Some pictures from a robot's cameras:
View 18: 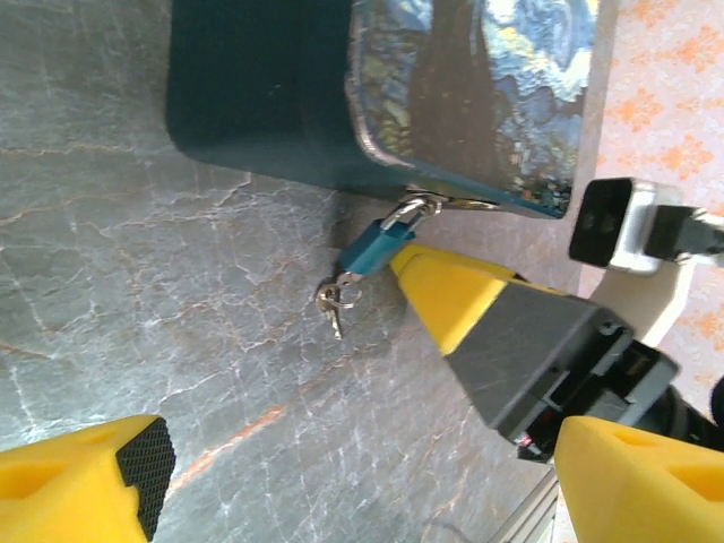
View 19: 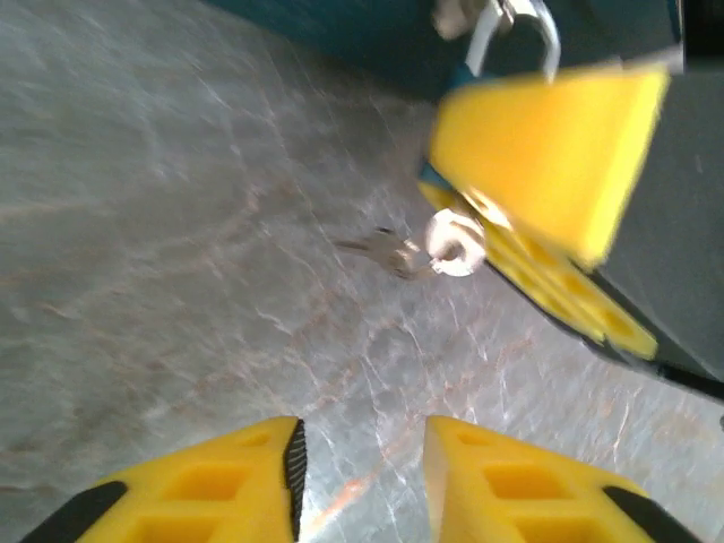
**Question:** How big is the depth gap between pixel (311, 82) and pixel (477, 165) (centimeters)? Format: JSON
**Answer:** {"result_cm": 5.4}

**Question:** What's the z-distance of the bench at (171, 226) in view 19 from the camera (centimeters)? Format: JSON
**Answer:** {"result_cm": 10.9}

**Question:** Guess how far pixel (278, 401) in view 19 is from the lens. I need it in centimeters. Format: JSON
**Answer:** {"result_cm": 12.6}

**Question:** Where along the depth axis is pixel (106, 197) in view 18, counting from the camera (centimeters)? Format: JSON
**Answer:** {"result_cm": 12.1}

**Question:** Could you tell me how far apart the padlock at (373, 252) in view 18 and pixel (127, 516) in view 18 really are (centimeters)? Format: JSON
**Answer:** {"result_cm": 12.9}

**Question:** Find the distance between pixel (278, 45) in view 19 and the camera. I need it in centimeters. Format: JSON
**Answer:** {"result_cm": 13.1}

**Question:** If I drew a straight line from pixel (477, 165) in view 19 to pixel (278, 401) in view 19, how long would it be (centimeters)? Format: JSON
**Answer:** {"result_cm": 8.4}

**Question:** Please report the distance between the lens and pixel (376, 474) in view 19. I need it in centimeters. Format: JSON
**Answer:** {"result_cm": 14.7}

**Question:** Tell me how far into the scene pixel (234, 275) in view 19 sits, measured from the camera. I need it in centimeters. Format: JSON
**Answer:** {"result_cm": 11.9}

